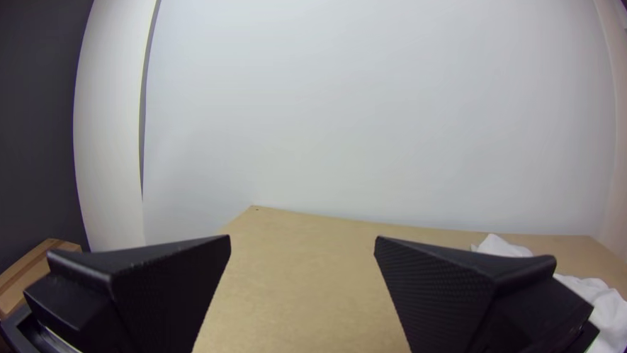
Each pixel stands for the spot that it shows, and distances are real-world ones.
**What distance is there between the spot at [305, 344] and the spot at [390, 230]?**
36 cm

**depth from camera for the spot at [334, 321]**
24 cm

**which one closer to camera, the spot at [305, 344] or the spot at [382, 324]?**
the spot at [305, 344]

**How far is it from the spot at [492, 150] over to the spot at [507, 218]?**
20 cm

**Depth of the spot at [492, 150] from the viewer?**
50 cm

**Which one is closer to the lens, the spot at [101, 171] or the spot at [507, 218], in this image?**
the spot at [507, 218]

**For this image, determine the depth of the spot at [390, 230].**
51 cm

